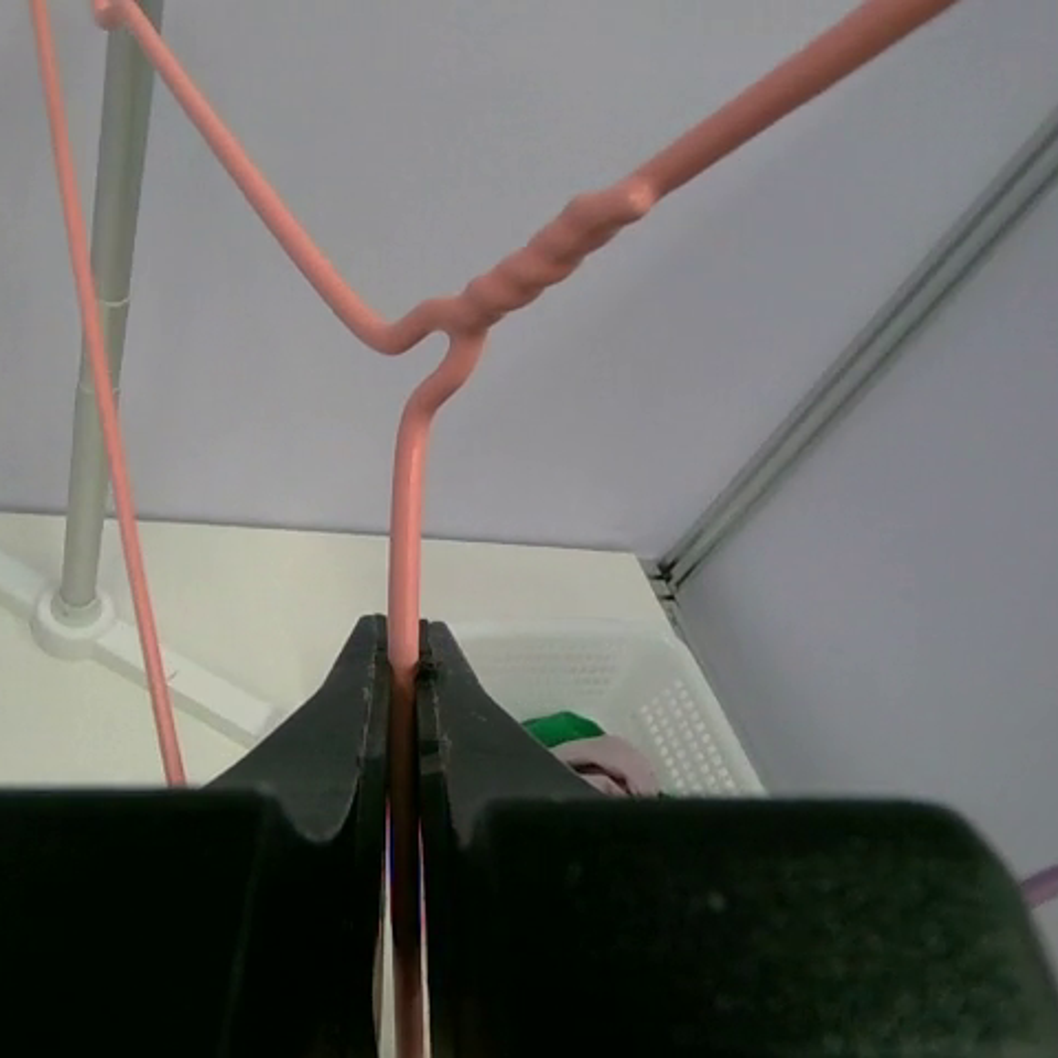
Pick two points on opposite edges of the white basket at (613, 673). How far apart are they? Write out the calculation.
True span ~ 23.1 cm
Edges: (485, 624), (741, 748)
Span in the image = sqrt((741 - 485)**2 + (748 - 624)**2) = 284 px
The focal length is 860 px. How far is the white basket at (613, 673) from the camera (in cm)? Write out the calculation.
Depth = focal length * true span / span in the image = 860 * 23.1 / 284 = 70.0 cm
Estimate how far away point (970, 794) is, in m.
0.720
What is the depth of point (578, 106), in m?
0.567
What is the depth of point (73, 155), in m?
0.507
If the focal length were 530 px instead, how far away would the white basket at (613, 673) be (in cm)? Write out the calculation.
Depth = focal length * true span / span in the image = 530 * 23.1 / 284 = 43.1 cm
